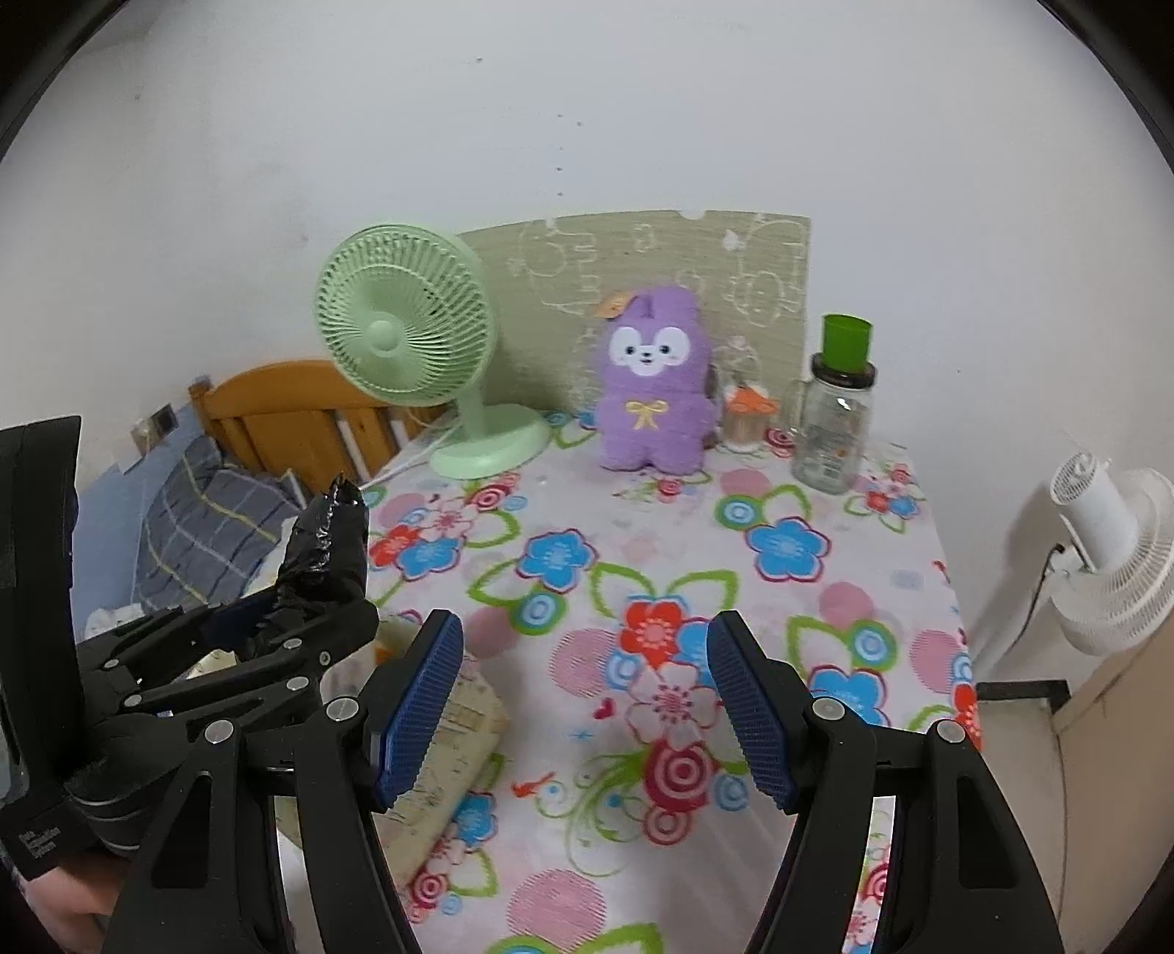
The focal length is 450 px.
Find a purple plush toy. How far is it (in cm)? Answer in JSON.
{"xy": [654, 382], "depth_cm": 47.8}
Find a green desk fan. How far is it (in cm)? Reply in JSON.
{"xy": [408, 338], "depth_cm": 40.5}
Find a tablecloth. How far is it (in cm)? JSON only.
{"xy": [661, 588], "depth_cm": 38.3}
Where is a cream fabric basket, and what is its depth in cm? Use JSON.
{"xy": [448, 742], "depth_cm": 22.4}
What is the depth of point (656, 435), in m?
0.488
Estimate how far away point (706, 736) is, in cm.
27.1
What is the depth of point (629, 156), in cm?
42.1
